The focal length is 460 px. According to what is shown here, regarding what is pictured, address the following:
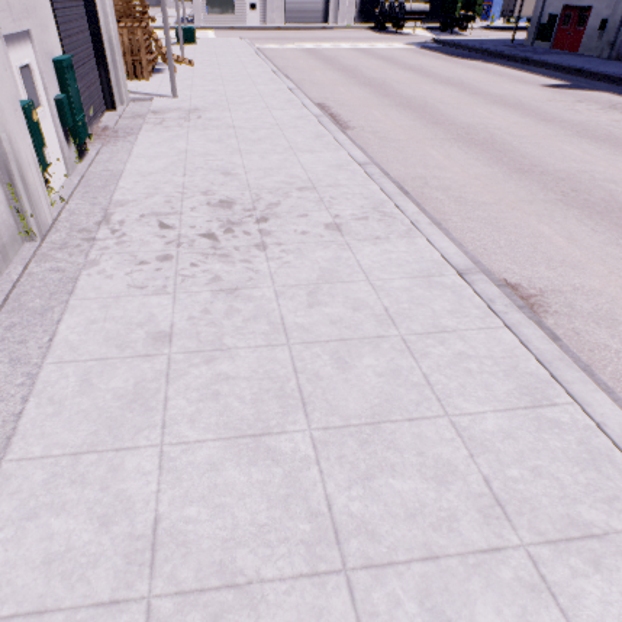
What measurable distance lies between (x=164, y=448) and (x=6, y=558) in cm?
128

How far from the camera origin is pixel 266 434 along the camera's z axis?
3.85 meters

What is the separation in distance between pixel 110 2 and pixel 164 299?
1414cm

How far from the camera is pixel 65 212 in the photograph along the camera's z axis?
8254mm

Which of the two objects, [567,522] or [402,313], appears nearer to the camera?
[567,522]

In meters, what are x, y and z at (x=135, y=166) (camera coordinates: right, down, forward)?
(-3.80, -3.06, 10.16)

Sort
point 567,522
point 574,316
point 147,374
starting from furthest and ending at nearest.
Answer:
point 574,316, point 147,374, point 567,522

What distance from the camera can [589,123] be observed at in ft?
52.4

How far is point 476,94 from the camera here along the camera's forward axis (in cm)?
2022

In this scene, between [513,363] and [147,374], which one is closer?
[147,374]

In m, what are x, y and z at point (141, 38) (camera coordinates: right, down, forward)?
(-6.87, -10.77, 19.50)

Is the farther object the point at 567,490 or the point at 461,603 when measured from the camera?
the point at 567,490

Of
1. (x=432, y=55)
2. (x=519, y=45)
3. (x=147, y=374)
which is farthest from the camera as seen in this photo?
(x=519, y=45)

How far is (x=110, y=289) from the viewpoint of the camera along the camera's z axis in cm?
578

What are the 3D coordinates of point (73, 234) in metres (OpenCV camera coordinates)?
(-3.88, -1.21, 7.49)

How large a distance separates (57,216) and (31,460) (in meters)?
5.70

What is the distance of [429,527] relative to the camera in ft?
10.5

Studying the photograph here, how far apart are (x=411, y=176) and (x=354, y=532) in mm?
9231

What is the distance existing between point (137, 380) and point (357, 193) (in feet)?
19.8

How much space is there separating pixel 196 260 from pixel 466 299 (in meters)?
3.62

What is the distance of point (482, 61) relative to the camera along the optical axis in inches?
1193

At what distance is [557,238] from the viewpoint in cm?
824

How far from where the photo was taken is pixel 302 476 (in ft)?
11.5
